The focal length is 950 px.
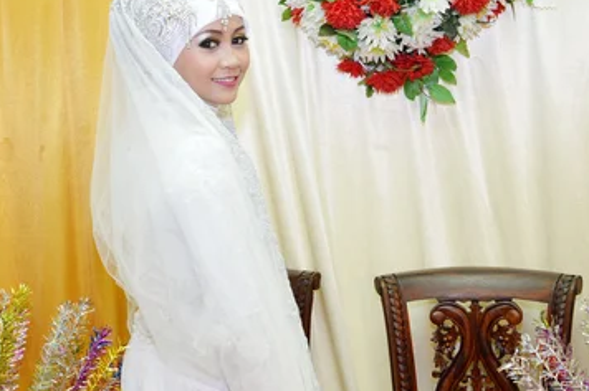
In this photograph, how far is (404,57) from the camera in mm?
2548

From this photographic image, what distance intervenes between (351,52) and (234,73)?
803mm

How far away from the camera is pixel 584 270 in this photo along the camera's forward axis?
2.72 m

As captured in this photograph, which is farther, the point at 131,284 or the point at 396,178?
the point at 396,178

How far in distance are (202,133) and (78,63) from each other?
101 cm

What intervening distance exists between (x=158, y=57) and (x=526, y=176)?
135cm

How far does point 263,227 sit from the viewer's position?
1754 mm

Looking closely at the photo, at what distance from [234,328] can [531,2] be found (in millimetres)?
1428

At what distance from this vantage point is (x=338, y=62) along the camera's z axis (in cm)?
271

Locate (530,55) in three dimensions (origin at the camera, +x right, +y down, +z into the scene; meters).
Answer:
(0.65, -0.38, 2.68)

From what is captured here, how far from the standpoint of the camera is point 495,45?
2.68 m

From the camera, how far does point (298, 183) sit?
278 centimetres

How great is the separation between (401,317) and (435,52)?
0.70 meters

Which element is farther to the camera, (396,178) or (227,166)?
(396,178)

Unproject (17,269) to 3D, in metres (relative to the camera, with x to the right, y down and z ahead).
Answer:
(-0.74, 0.20, 2.49)

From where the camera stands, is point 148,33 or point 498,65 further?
point 498,65

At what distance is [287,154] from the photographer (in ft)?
9.07

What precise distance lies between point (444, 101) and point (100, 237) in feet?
3.73

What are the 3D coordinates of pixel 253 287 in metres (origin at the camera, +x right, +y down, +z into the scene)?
(-0.07, 0.16, 1.62)

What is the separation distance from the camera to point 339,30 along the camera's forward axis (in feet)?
8.19

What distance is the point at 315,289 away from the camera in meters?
2.49
